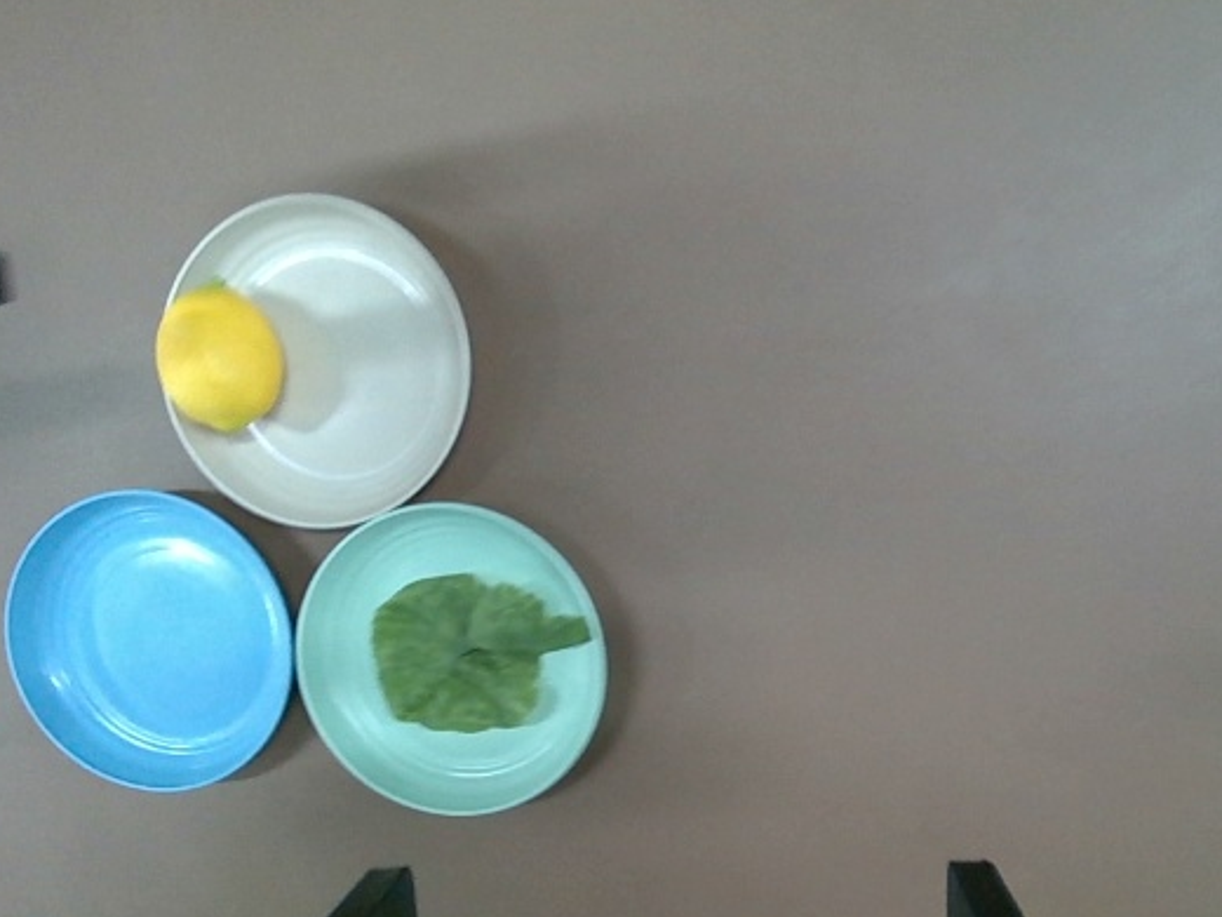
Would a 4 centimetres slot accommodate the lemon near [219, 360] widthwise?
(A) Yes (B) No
B
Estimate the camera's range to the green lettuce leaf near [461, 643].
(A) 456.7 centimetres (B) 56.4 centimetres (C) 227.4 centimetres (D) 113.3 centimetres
B
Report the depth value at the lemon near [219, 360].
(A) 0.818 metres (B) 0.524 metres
B
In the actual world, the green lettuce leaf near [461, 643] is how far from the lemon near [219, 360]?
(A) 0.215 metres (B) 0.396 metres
A
